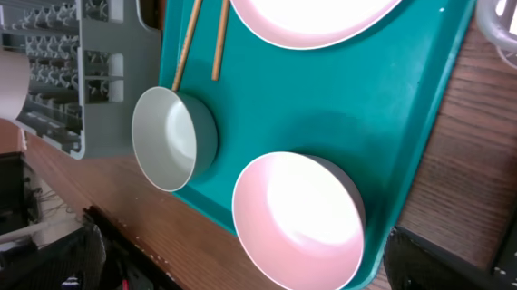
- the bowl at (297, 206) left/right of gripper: right
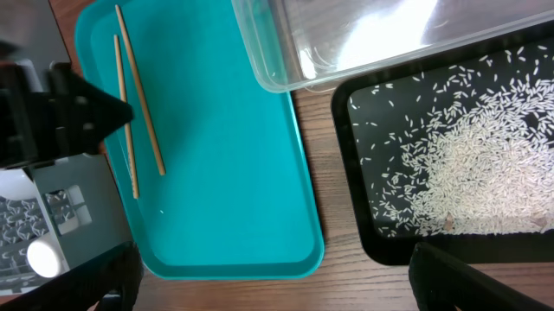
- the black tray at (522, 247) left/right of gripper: right
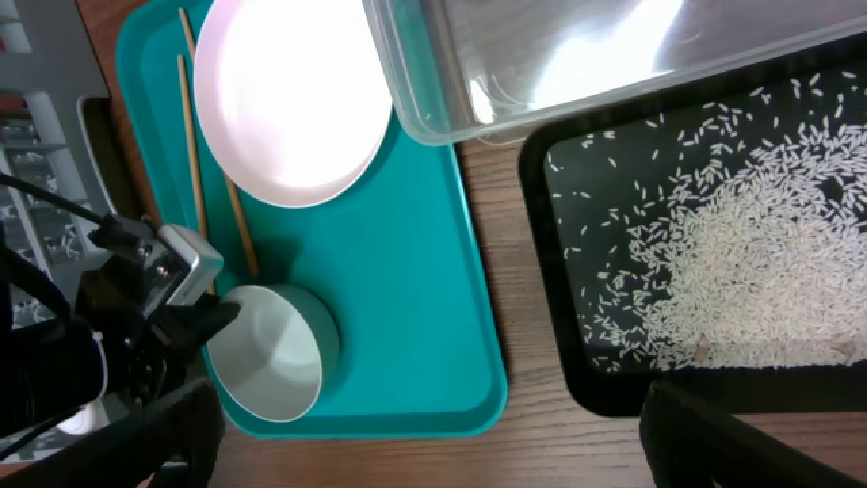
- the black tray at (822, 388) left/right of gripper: right
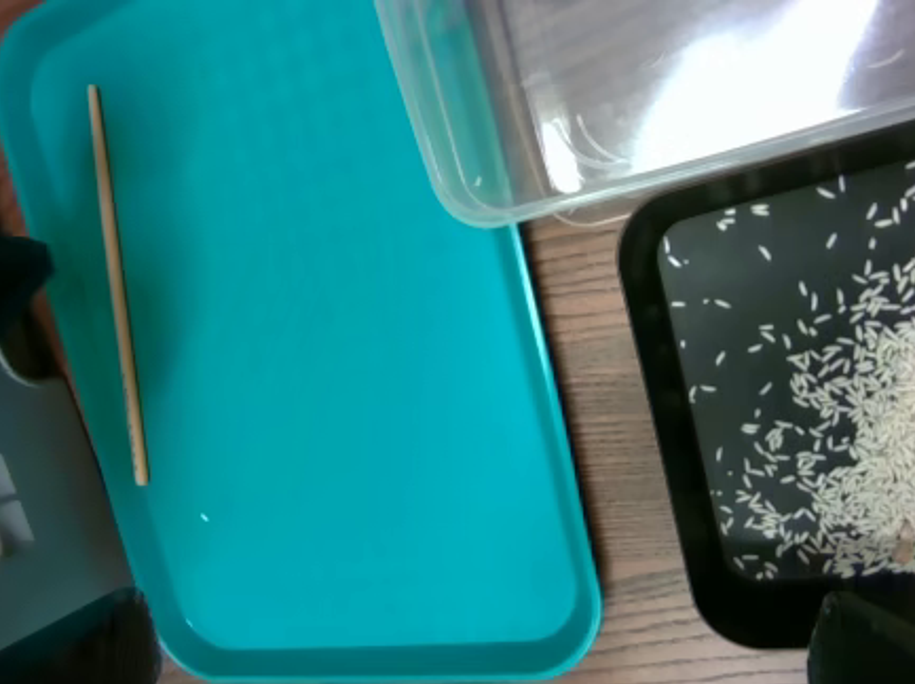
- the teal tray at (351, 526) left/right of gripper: left
